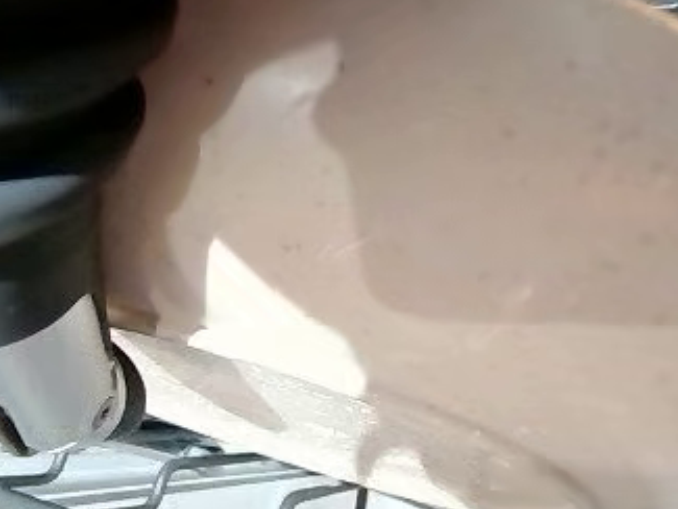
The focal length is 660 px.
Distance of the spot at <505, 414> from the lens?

11.1 cm

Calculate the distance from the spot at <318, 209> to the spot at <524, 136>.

2.7 cm

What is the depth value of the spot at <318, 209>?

9.1 cm

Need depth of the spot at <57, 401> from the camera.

9.7 cm

